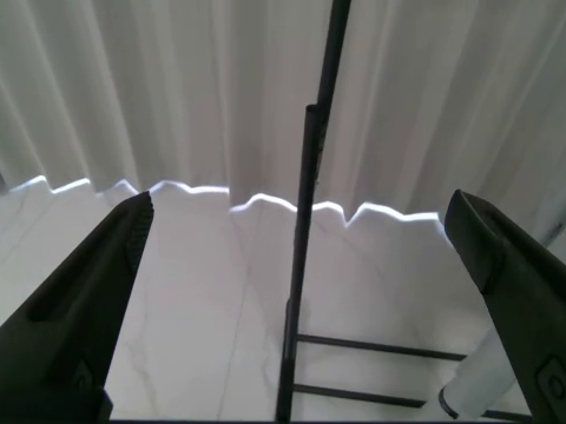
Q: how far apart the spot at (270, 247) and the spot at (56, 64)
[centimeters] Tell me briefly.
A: Best guess: 90.3 centimeters.
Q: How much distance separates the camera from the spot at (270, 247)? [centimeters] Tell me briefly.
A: The depth is 133.4 centimeters.
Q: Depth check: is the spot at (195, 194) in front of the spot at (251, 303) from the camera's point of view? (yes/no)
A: No
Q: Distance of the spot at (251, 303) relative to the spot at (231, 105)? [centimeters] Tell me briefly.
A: Around 62.1 centimeters, point to point.
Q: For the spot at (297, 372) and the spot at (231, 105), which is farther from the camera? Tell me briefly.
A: The spot at (231, 105) is more distant.
